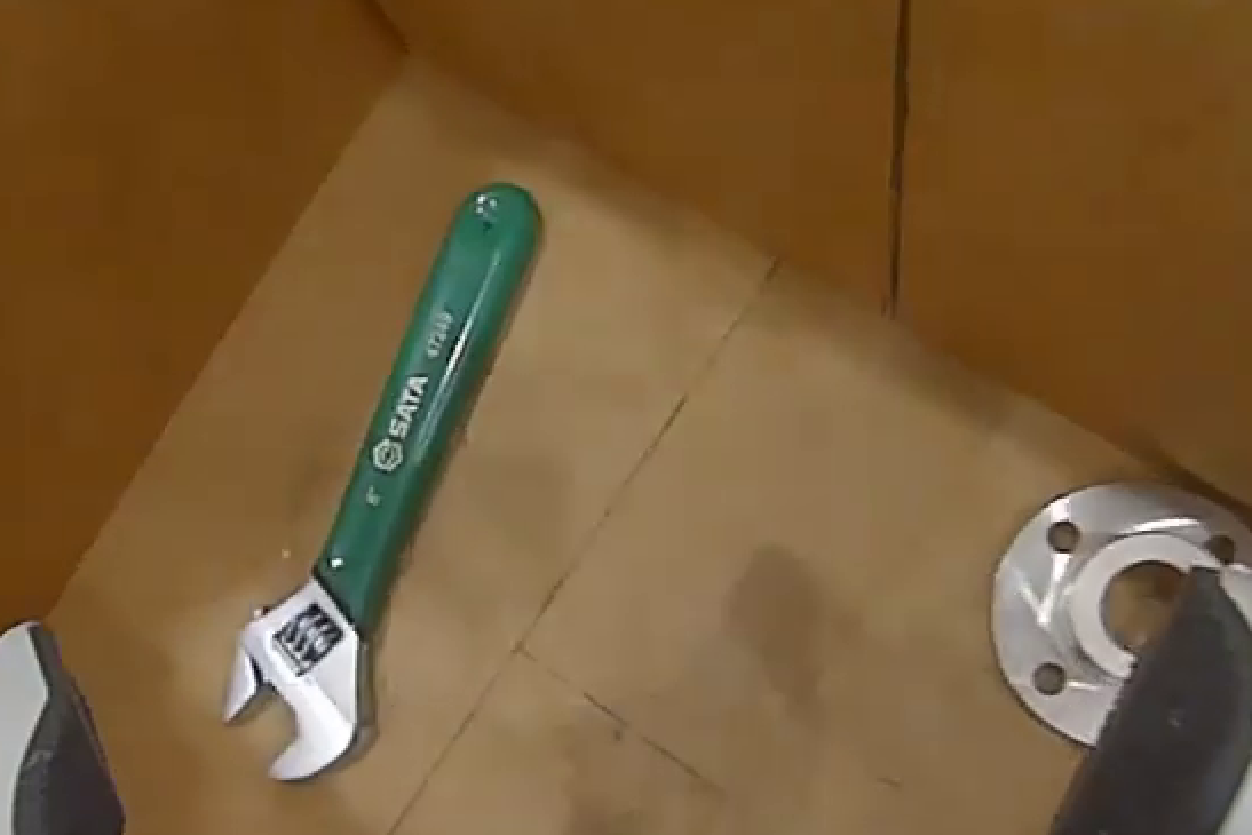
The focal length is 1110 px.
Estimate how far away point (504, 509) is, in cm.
26.9
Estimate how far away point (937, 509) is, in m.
0.245
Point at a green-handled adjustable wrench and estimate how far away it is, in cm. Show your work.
Position in the image: (385, 454)
Endpoints: (274, 778), (477, 190)
Size in the image = sqrt((477 - 274)**2 + (778 - 190)**2) = 622 px
Physical size ~ 15.1 cm
Depth = focal length * physical size / size in the image = 1110 * 15.1 / 622 = 26.9 cm
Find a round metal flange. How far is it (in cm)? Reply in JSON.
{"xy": [1083, 589], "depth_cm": 22.5}
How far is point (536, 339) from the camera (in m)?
0.271
